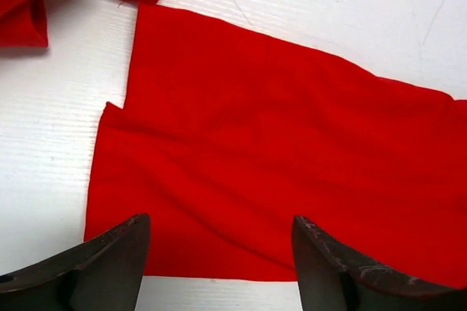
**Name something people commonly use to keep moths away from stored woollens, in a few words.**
Cedar blocks or lavender sachets

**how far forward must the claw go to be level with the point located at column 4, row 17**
roughly 0.126 m

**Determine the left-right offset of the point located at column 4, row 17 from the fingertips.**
left by 0.136 m

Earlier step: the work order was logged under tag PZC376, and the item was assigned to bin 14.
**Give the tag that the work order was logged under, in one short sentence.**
The work order was logged under tag PZC376.

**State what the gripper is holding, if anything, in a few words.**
Nothing; it's open

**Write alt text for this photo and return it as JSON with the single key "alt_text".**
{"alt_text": "A red cloth with a few creases lies on a white surface, with two dark gripper fingers at the bottom of the view."}

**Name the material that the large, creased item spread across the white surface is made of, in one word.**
Fabric

